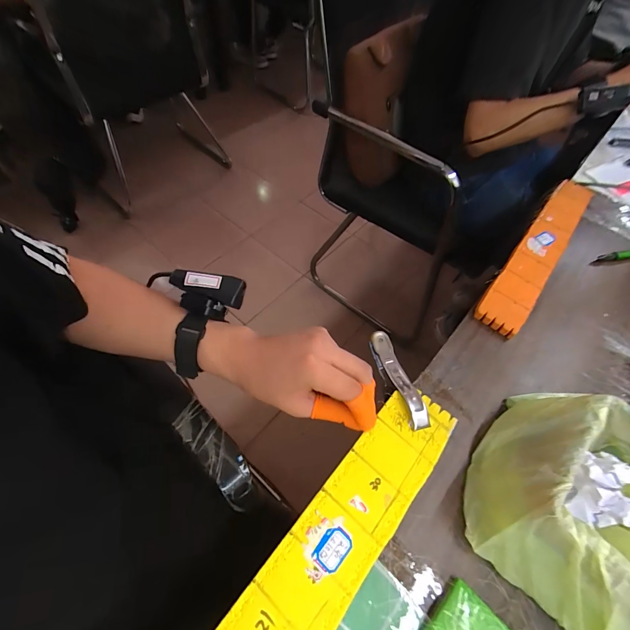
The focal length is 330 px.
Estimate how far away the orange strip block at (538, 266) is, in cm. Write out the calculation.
Opposite edges: (581, 185), (491, 328)
Real span across the line of sight ≈ 23.8 cm
Span in pixels = √((581 − 491)² + (328 − 185)²) = 169 px
Depth = focal length × real span / span in pixels = 330 × 23.8 / 169 = 46.5 cm
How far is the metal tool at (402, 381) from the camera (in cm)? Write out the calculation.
Opposite edges: (371, 335), (423, 429)
Real span across the line of sight ≈ 11.4 cm
Span in pixels = √((423 − 371)² + (429 − 335)²) = 107 px
Depth = focal length × real span / span in pixels = 330 × 11.4 / 107 = 35.2 cm
